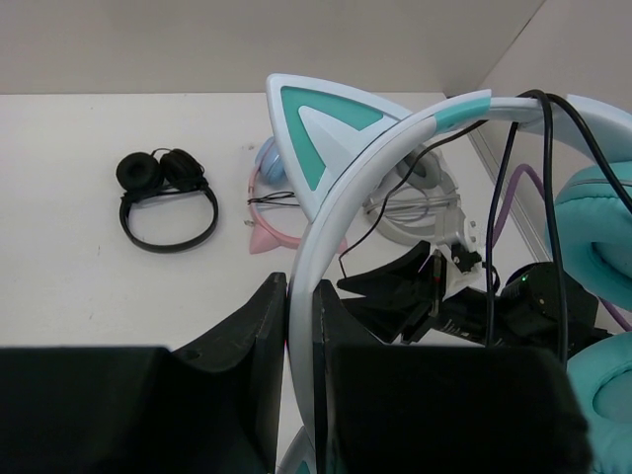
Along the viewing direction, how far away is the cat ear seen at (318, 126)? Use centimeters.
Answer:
about 12.8 cm
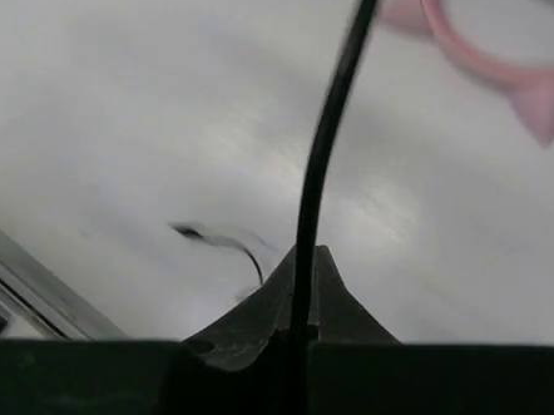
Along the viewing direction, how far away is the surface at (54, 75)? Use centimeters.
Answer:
about 46.1 cm
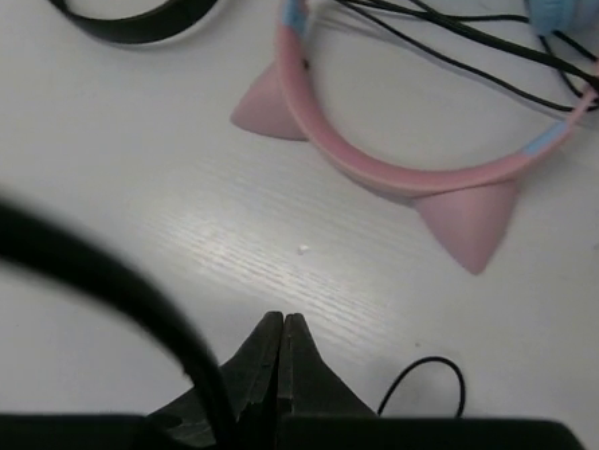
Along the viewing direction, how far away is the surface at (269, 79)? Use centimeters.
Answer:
about 30.6 cm
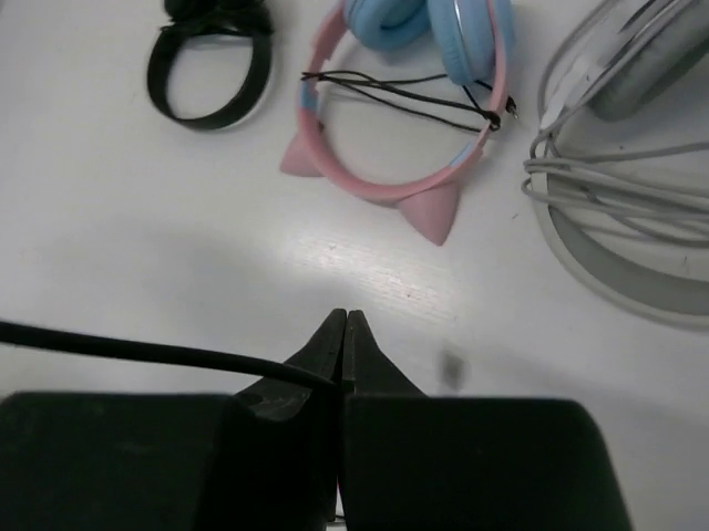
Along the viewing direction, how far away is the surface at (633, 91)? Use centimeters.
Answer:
about 26.1 cm
